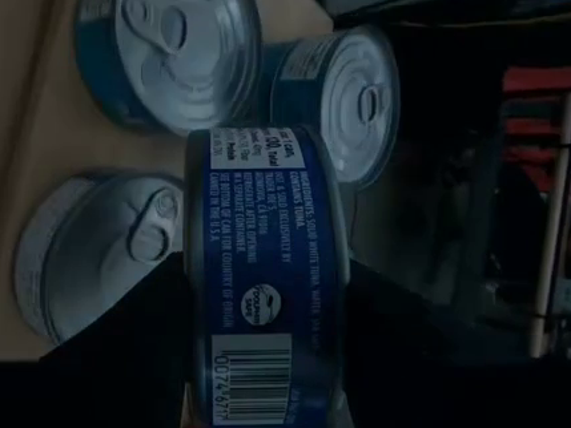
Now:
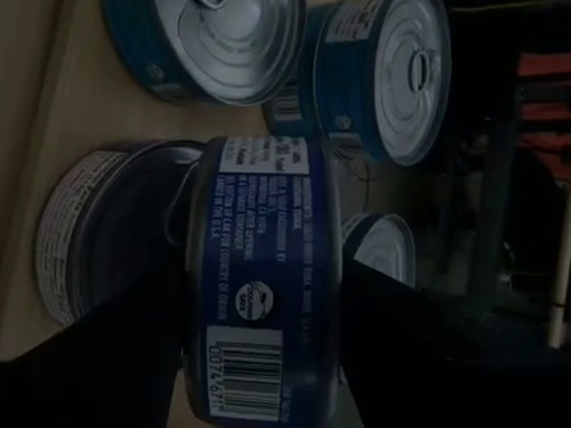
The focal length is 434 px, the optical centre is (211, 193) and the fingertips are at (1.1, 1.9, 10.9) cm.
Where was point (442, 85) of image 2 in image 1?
[393, 114]
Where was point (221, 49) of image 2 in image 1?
[181, 90]
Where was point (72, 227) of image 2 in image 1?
[47, 246]
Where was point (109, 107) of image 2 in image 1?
[83, 137]
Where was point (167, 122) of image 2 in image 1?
[135, 150]
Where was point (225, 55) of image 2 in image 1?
[185, 94]
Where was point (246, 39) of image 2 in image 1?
[206, 78]
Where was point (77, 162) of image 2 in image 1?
[54, 189]
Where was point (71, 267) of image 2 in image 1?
[45, 280]
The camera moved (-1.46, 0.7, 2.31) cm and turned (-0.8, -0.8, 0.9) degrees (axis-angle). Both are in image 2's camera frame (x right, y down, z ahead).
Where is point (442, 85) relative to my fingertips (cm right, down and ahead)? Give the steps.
Same point in image 1: (393, 114)
Lens distortion: small
Corrected for the turn = (393, 114) rotated by (0.8, 0.8, -0.9) degrees = (399, 104)
Disparity in x = 399 − 442 = -43 px
Pixels from centre = 399 − 211 = 188 px
Depth = (focal length × move right − pixels from centre × move ahead) / disparity = (434 × (-1.46) − 188 × 2.31) / (-43) = (-633.64 − 434.28) / (-43) = -1067.92 / (-43) = 24.8 cm
Right of the camera ≈ 13.3 cm
Down from the camera ≈ -6.3 cm
Offset = (right, down, depth) − fingertips = (13.3, -6.3, 24.8) − (1.1, 1.9, 10.9) = (12.2, -8.2, 13.9) cm
If I closed now, would that point be between the fingertips? no
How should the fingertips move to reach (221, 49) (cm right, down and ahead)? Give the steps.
Same point in image 1: (181, 90)
Lens distortion: small
Corrected for the turn = (181, 90) rotated by (0.8, 0.8, -0.9) degrees = (185, 84)
Disparity in x = 185 − 221 = -36 px
Pixels from centre = 185 − 211 = -26 px
Depth = (focal length × move right − pixels from centre × move ahead) / disparity = (434 × (-1.46) − (-26) × 2.31) / (-36) = (-633.64 − (-60.06)) / (-36) = -573.58 / (-36) = 15.9 cm
Right of the camera = (x − centre x) × depth / focal length = (221 − 211) × 15.9 / 434 = 0.4 cm
Down from the camera = (y − centre y) × depth / focal length = (49 − 193) × 15.9 / 434 = -5.3 cm
Offset = (right, down, depth) − fingertips = (0.4, -5.3, 15.9) − (1.1, 1.9, 10.9) = (-0.7, -7.2, 5.0) cm
If I closed now, would that point be between the fingertips? no
